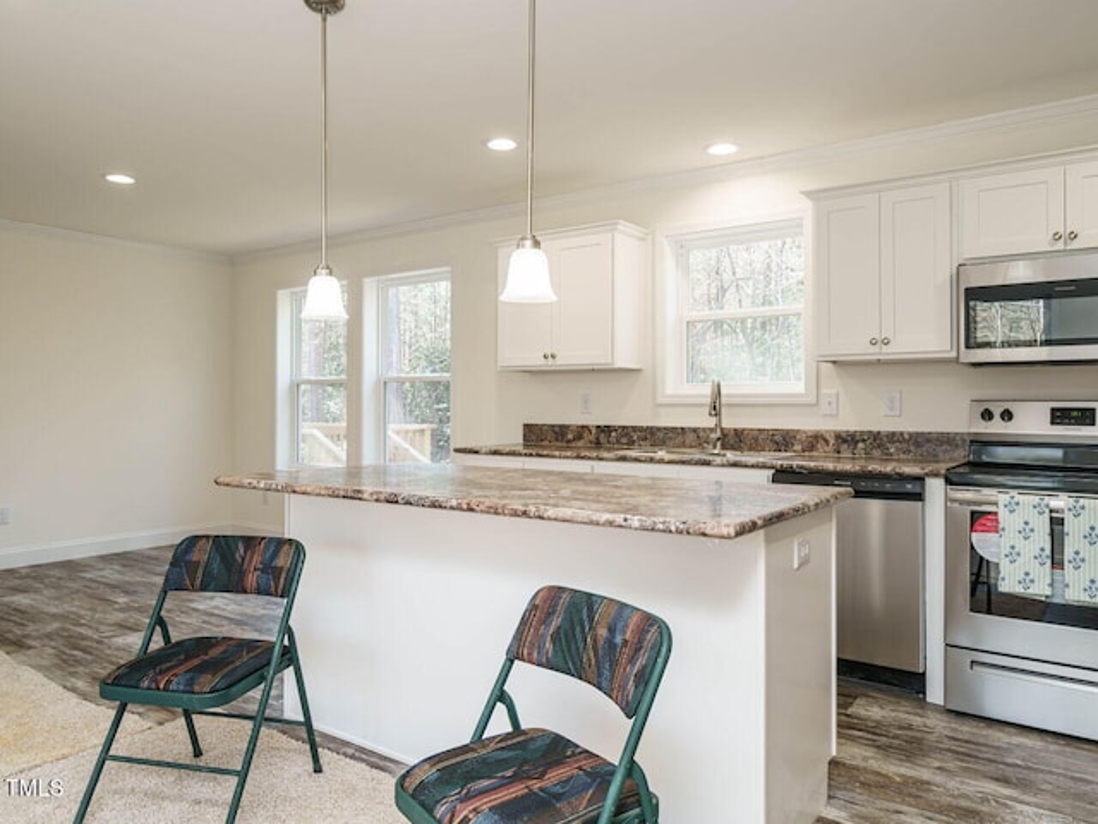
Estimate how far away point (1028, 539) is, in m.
2.832
